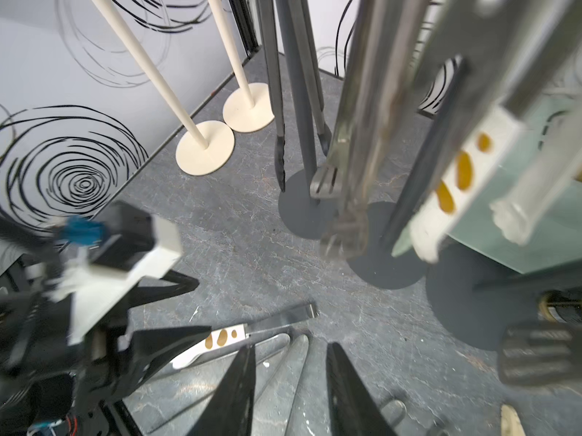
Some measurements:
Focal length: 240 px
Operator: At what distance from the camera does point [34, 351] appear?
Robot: 16 centimetres
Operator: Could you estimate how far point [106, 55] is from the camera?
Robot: 47 centimetres
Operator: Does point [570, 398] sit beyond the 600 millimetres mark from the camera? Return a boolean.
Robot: false
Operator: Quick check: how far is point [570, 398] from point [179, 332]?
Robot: 46 centimetres
